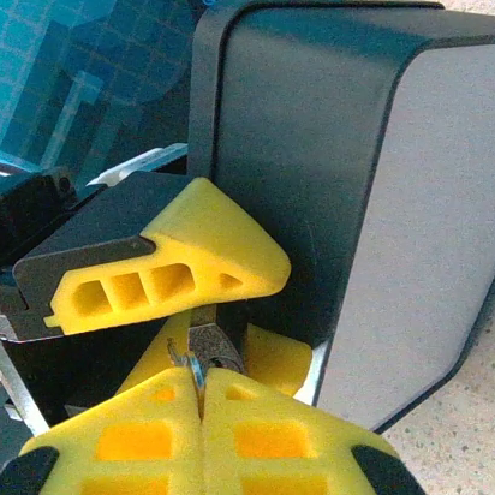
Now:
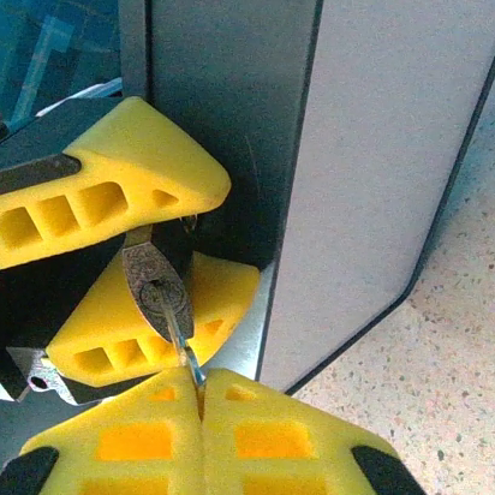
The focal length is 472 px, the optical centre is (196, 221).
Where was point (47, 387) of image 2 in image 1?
hidden
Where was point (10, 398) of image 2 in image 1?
hidden
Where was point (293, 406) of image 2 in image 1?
on the gripper
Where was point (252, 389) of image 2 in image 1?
on the gripper
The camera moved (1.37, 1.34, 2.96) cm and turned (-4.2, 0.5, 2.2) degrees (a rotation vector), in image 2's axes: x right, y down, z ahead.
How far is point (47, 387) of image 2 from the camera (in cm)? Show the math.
In image 1: hidden, so can't triangulate
Depth ≈ 14.3 cm
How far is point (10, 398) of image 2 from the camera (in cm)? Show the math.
In image 1: hidden, so can't triangulate
Depth ≈ 14.4 cm
